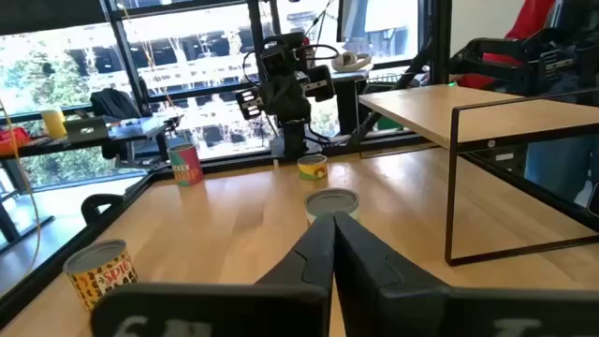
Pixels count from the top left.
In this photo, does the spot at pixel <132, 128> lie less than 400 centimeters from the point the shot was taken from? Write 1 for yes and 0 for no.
1
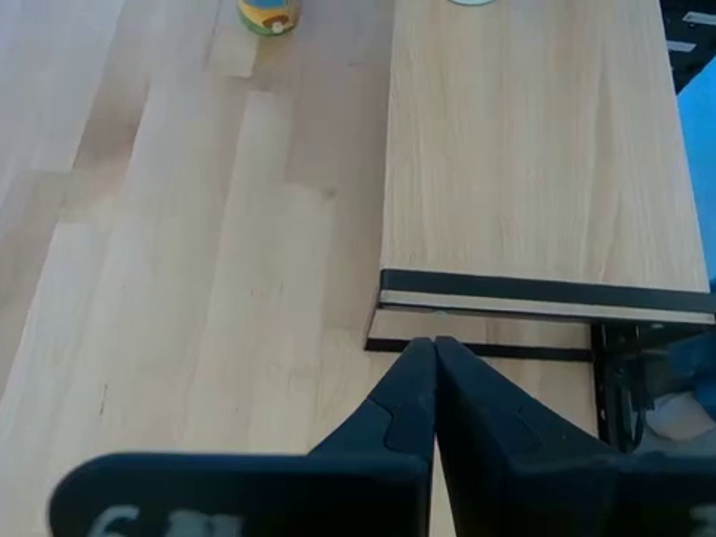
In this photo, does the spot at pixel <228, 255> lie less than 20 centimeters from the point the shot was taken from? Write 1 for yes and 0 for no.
0
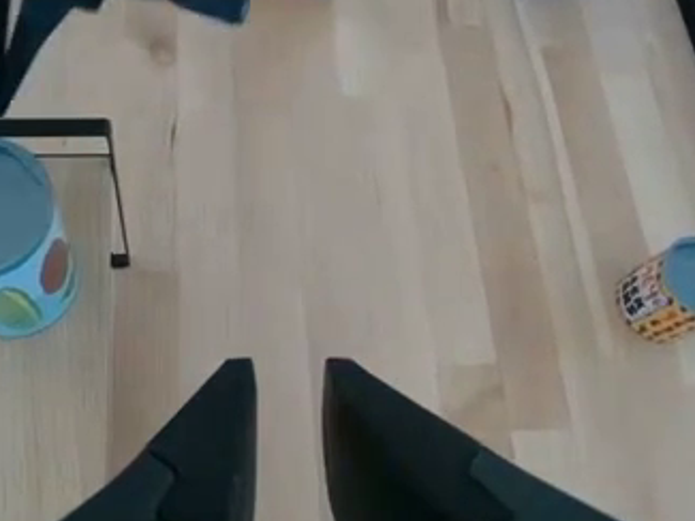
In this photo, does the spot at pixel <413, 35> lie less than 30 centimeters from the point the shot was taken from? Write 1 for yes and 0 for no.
0
